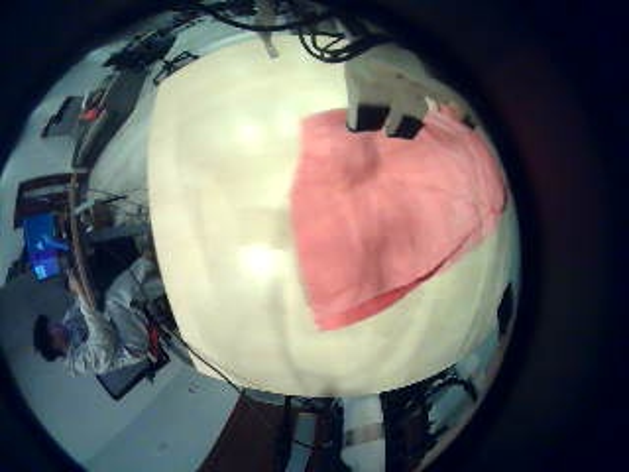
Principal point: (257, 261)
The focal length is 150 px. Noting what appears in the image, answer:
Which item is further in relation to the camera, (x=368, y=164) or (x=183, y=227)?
(x=183, y=227)

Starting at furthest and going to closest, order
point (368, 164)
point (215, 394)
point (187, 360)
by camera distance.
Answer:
point (187, 360) > point (215, 394) > point (368, 164)

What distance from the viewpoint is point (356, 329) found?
0.17 metres

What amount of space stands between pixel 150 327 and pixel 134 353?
0.22 meters

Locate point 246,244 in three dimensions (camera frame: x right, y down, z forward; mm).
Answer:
(-14, -22, 190)

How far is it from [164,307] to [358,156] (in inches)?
70.29

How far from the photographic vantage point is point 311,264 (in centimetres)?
14.6

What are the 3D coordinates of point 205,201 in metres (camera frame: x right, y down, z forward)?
(-0.073, -0.085, 0.193)

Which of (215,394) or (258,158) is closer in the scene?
(258,158)

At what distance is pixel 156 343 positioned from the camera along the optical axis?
0.88 metres

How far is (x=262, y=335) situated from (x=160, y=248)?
241mm

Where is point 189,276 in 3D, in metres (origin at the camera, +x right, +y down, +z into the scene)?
(-0.116, 0.025, 0.238)

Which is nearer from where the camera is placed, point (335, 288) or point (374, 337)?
point (335, 288)

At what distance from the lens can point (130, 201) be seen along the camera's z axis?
1280mm

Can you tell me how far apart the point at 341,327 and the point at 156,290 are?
3.544ft

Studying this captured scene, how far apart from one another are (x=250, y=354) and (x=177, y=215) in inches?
10.87

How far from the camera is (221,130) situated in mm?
158

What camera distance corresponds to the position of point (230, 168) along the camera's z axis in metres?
0.17

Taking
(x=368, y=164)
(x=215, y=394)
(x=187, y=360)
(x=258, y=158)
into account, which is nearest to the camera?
(x=368, y=164)

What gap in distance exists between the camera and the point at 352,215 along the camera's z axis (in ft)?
0.45

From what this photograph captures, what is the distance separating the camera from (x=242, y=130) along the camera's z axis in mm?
151

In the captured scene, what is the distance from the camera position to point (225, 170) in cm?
17.3

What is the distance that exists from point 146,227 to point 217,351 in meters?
1.01
